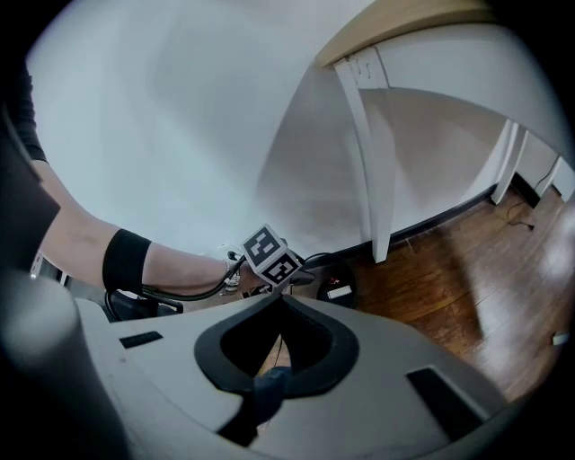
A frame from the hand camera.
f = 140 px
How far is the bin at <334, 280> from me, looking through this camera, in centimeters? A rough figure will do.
Roughly 63 centimeters from the viewpoint.
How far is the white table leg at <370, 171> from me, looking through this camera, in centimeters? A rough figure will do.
Looks like 26 centimeters.
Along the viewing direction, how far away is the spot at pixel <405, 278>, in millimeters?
Approximately 477 millimeters.
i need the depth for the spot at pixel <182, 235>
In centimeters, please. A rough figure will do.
50 centimeters.
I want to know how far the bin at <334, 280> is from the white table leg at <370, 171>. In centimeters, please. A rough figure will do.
Somewhere around 54 centimeters.
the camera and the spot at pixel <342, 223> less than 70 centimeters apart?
Yes.
